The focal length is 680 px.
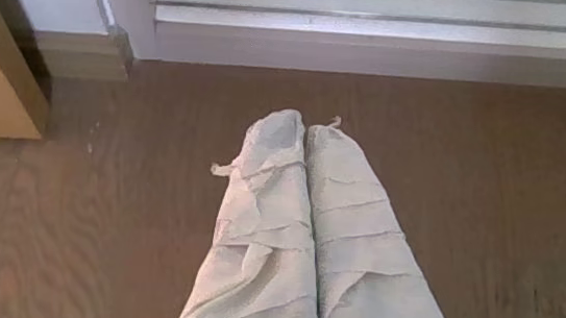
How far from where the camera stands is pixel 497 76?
82.5 cm

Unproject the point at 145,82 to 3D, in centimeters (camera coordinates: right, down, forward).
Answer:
(-16.5, -9.1, 80.1)

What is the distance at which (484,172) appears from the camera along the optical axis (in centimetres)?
78.0

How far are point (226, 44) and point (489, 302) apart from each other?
1.335 ft

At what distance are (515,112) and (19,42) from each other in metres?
0.578

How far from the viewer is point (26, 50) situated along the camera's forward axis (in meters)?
0.756

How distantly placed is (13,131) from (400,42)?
1.461 feet

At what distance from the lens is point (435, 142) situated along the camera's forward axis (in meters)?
0.793

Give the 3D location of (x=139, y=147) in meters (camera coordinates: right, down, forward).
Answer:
(-0.164, -0.013, 0.762)

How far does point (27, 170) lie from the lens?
0.741 meters

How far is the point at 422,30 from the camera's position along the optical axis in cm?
77.9

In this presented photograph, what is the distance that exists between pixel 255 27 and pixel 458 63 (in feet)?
0.789

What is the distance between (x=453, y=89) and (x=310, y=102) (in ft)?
0.577

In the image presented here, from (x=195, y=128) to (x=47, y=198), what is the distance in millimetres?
183

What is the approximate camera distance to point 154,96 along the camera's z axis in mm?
793

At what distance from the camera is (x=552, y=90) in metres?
0.833

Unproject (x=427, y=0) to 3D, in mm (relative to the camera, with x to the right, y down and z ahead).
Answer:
(165, -183, 795)

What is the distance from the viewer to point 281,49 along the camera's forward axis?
2.626 feet
